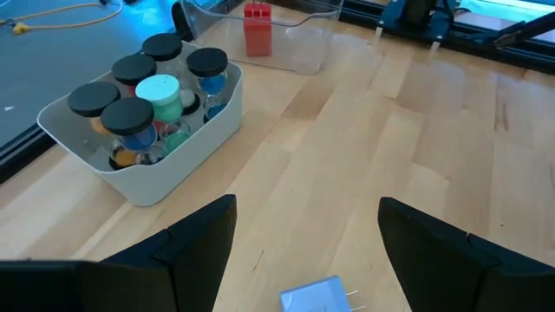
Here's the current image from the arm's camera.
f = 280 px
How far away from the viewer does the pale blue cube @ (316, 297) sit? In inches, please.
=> 9.3
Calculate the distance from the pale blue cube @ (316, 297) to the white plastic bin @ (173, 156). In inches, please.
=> 7.7
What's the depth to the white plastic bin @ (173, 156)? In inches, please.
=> 11.7
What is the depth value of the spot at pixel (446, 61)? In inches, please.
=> 19.7
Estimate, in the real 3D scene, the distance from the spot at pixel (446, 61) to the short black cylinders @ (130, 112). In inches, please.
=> 20.4
